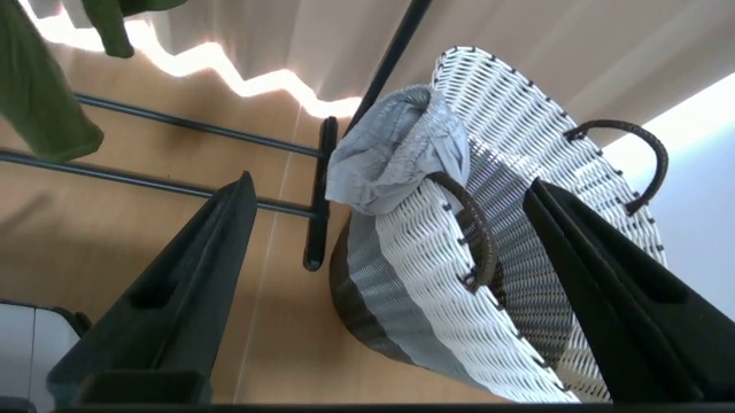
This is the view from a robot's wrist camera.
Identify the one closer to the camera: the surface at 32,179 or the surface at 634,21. surface at 32,179
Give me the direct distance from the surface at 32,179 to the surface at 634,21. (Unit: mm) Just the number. 1190
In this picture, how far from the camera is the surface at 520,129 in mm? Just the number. 561
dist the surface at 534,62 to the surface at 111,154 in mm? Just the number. 918
